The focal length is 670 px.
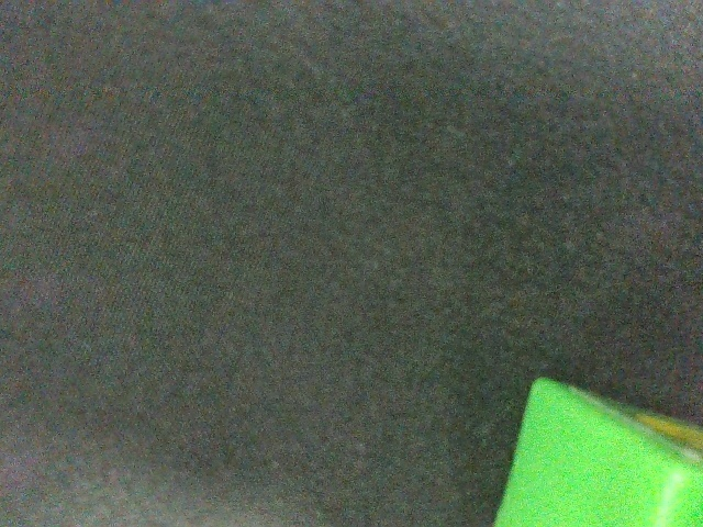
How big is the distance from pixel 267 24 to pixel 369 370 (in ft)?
0.15

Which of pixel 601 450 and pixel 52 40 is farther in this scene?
pixel 52 40

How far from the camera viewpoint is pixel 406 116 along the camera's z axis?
0.09 metres

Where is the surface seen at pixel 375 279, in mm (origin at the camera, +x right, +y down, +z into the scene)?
(3, 2, 87)

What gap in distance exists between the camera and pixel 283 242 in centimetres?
8.7

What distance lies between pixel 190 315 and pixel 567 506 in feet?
0.17

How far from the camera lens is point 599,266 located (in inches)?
3.37

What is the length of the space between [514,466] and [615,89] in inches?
1.94

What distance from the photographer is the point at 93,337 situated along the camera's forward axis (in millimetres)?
88

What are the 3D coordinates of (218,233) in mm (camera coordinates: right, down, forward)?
(-18, -4, 87)

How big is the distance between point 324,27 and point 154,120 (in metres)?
0.03

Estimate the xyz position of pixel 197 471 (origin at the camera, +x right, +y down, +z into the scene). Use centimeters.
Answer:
(-2.0, 2.7, 8.7)

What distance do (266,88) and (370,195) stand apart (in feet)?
0.06

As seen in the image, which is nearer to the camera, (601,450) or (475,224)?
(601,450)

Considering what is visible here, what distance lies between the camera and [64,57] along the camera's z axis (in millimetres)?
88

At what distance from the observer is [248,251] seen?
87 millimetres

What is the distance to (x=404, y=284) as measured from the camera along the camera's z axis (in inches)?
3.40

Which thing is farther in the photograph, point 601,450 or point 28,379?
point 28,379

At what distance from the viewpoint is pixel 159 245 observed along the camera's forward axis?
87mm

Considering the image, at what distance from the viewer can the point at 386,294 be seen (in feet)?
0.28

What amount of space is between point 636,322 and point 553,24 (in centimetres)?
3.9
